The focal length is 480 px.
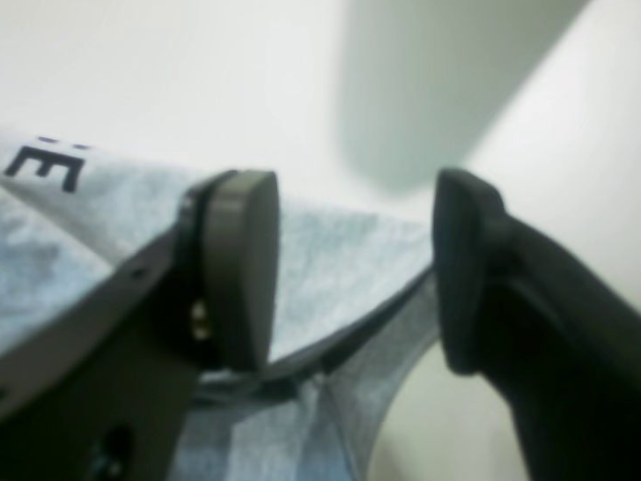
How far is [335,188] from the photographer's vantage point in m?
0.23

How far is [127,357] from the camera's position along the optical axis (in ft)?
0.24

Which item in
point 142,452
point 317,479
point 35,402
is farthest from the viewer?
point 317,479

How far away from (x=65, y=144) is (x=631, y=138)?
0.28 m

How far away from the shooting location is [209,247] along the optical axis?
0.281ft

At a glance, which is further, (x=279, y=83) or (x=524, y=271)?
(x=279, y=83)

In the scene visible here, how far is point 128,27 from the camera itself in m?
0.27

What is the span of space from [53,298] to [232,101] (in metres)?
0.13

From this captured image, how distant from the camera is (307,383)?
21.4 centimetres

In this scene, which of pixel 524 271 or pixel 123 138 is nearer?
pixel 524 271

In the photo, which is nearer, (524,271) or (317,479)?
(524,271)

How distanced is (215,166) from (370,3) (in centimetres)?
11.8

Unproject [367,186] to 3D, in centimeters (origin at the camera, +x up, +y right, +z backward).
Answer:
(2.6, 2.3, -23.0)

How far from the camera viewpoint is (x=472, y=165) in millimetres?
225

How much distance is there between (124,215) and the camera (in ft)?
0.78

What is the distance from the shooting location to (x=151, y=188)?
236mm

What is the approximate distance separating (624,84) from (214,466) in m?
0.26

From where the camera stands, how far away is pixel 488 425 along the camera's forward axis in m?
0.20

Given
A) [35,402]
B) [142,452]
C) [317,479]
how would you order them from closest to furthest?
[35,402] → [142,452] → [317,479]

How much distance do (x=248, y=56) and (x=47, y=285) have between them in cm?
14.8

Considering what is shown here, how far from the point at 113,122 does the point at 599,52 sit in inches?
9.75

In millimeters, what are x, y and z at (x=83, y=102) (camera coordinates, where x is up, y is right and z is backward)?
(73, -125, -261)

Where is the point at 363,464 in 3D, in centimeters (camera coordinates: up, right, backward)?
(-9.5, 1.9, -20.6)
